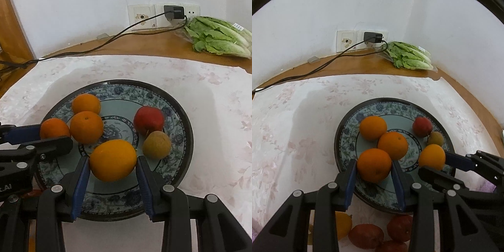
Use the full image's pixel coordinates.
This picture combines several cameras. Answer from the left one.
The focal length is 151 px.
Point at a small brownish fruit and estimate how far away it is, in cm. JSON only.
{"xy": [156, 144], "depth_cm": 12.5}
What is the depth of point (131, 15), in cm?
37.8
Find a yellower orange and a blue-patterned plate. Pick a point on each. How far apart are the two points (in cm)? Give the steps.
Yellower orange: pixel (113, 156), depth ≈ 10.9 cm
Blue-patterned plate: pixel (182, 128), depth ≈ 14.4 cm
Offset in the image plane ≈ 7.3 cm
Depth offset = 14.4 - 10.9 = 3.5 cm
Distance = √(offset in the image plane² + depth offset²) = √(7.3² + 3.5²) = 8.1 cm
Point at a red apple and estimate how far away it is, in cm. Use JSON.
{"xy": [149, 119], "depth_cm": 14.0}
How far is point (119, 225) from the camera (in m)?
0.107
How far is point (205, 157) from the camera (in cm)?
13.1
